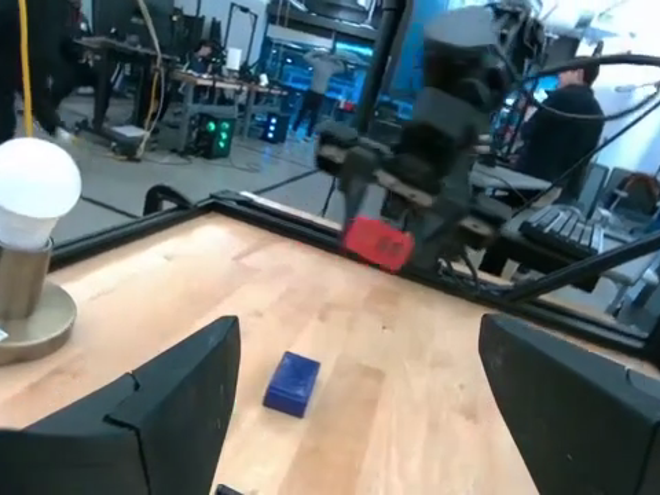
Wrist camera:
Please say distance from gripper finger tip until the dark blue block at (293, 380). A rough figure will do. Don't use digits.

Two hundred seventy-five millimetres.

